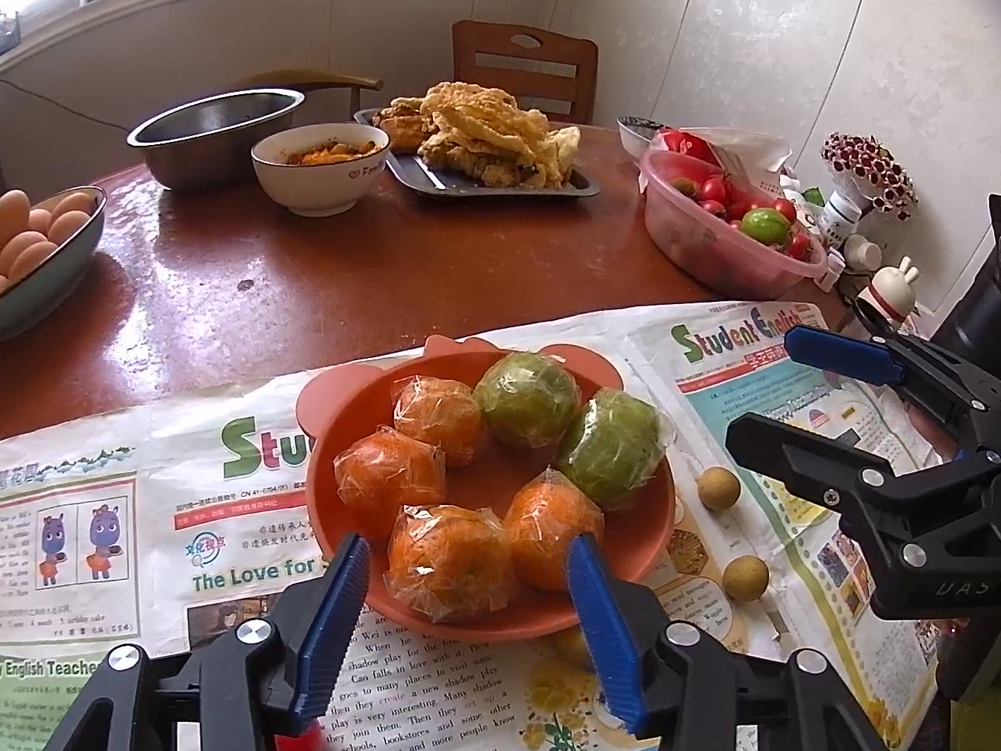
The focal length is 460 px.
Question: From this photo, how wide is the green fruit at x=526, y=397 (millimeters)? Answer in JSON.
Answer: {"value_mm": 41}

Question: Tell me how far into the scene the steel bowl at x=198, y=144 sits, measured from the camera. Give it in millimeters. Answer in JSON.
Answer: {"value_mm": 286}

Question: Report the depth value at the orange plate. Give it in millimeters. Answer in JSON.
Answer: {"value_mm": 192}

